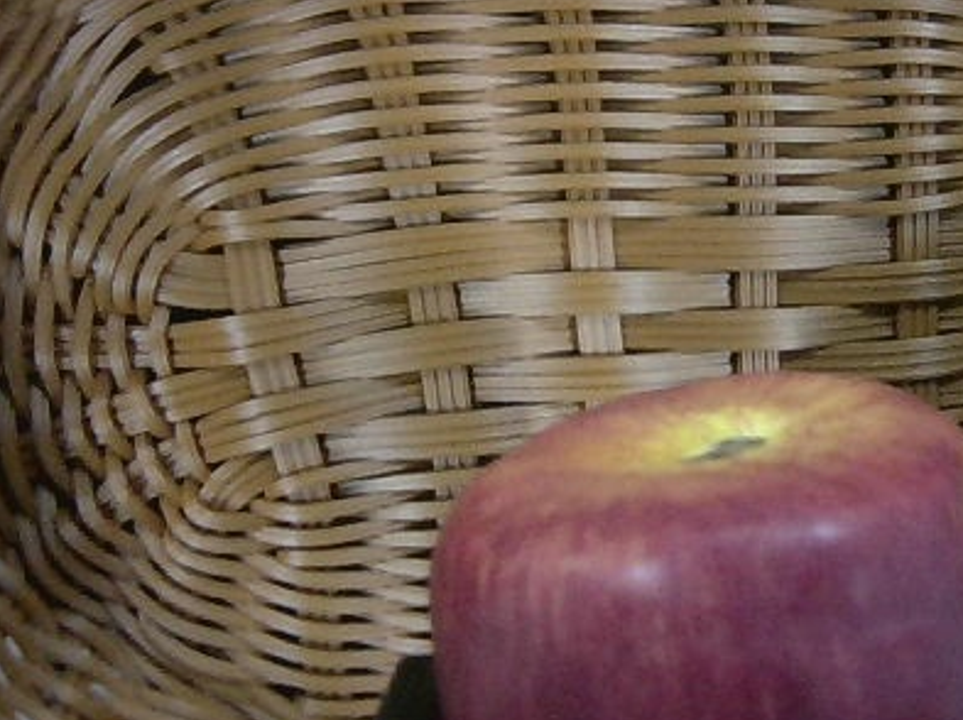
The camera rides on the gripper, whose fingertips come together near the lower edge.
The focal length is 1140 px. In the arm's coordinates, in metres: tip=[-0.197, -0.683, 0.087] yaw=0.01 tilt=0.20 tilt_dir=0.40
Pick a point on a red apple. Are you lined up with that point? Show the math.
Red apple: at (741, 657)
Spot straight below the gripper: (730, 696)
Error right in the picture ≈ -0.008 m
Error up in the picture ≈ 0.018 m
Picture right, in the arm's axes = (cos(yaw), sin(yaw)) = (cos(0.01), sin(0.01)) = (1.000, 0.010)
Picture up, in the arm's axes = (-sin(yaw), cos(yaw)) = (-0.010, 1.000)
Move = error right × picture right + error up × picture up = -0.008 × (1.000, 0.010) + 0.018 × (-0.010, 1.000) = (-0.008, 0.018) m
Goal = tip + move = (-0.197, -0.683) + (-0.008, 0.018) = (-0.205, -0.665) m
Distance to move = √((-0.008)² + 0.018²) = 0.01970 m
Lined up (within 0.02 m)? 0.01970 < 0.02, so yes
